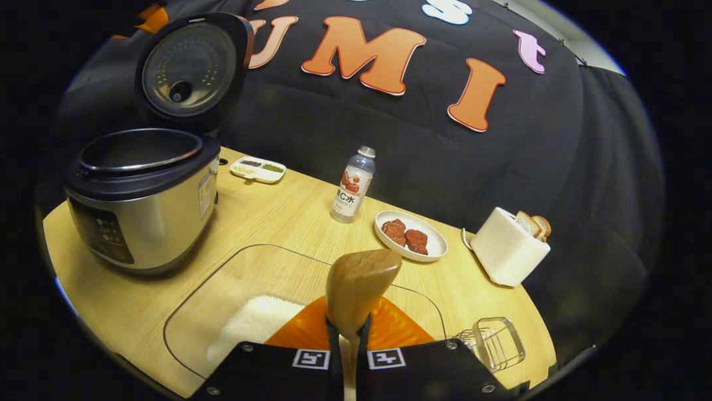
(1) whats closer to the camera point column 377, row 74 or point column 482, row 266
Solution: point column 482, row 266
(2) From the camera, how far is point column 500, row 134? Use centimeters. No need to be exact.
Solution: 59
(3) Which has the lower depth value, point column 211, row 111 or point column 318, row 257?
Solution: point column 211, row 111
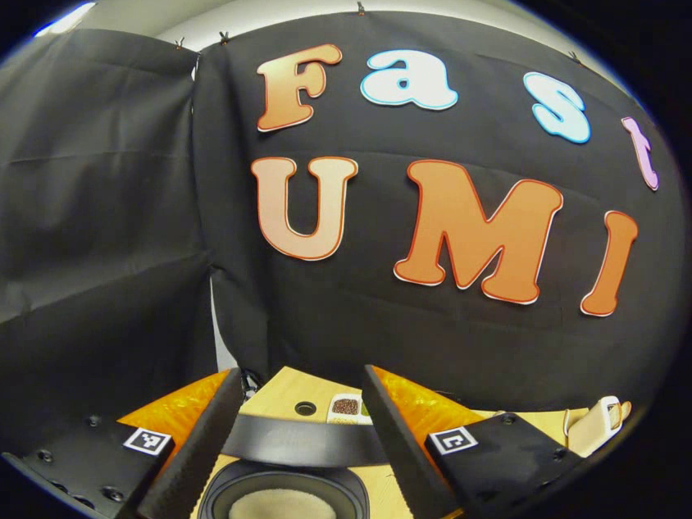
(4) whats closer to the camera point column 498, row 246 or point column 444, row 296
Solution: point column 498, row 246
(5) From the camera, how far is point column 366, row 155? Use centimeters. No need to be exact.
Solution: 59
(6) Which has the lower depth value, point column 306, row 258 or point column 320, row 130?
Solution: point column 320, row 130
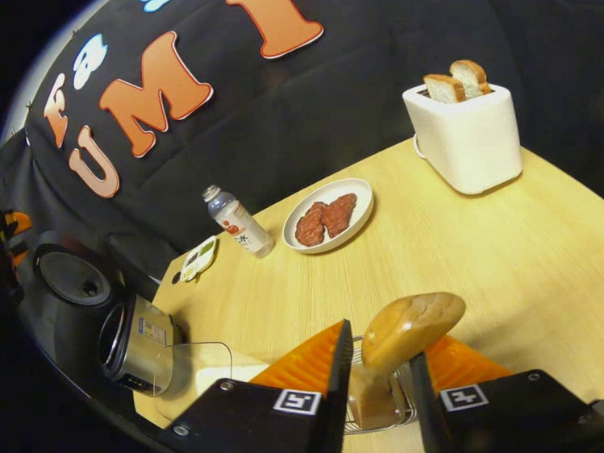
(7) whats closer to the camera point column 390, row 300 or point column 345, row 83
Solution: point column 390, row 300
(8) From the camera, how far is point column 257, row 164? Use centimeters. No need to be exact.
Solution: 71
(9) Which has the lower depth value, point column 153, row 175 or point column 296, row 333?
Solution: point column 296, row 333
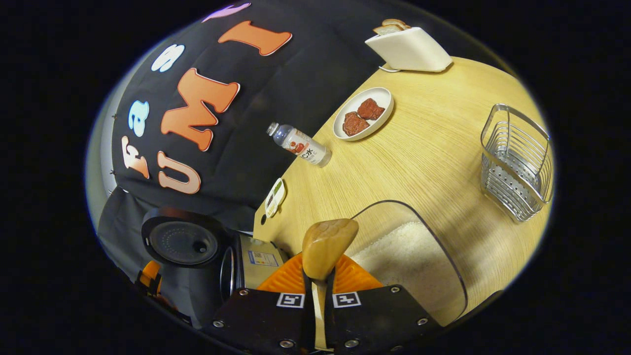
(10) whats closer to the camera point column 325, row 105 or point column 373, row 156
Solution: point column 373, row 156
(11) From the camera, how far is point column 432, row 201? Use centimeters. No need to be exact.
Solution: 17
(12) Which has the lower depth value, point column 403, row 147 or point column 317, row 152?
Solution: point column 403, row 147
